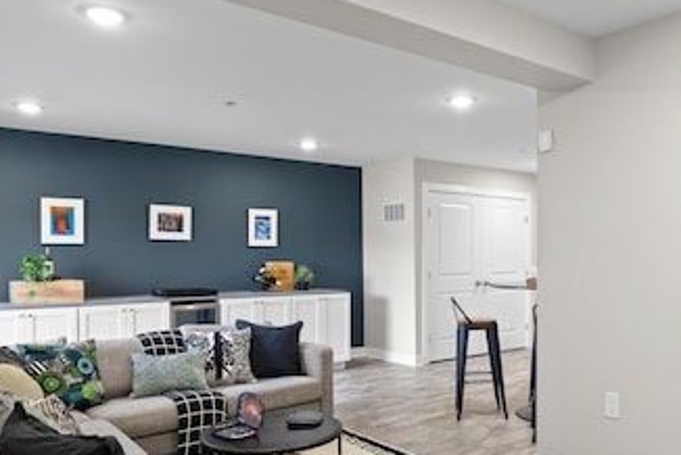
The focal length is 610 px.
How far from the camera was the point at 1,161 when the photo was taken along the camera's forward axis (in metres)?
5.68

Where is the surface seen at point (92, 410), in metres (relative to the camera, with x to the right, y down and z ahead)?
(-1.41, 1.07, 3.71)

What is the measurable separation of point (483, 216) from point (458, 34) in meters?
5.29

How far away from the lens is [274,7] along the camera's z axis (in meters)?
2.31

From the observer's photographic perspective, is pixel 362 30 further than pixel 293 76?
No

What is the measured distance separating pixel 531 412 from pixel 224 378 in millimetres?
2282

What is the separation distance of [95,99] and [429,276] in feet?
13.1

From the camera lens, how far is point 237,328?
15.0ft

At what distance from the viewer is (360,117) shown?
16.5 feet

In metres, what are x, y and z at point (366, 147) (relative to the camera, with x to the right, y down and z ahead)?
(0.30, -0.82, 6.39)

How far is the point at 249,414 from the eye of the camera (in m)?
2.98

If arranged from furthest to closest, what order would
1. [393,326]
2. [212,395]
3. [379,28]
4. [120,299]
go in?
[393,326] → [120,299] → [212,395] → [379,28]

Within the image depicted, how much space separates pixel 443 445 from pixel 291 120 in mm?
2819

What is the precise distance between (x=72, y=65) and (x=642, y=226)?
3328mm

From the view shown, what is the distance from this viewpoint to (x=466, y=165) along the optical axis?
7.51m

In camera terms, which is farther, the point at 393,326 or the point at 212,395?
the point at 393,326

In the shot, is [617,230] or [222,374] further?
[222,374]

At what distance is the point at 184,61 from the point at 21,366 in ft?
6.35

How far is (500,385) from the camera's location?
4.72 m

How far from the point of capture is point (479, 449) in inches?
151

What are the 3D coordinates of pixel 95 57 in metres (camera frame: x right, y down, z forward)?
(-1.36, -0.95, 3.71)

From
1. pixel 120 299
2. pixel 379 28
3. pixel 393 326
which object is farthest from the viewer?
pixel 393 326

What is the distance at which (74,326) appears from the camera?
534 cm
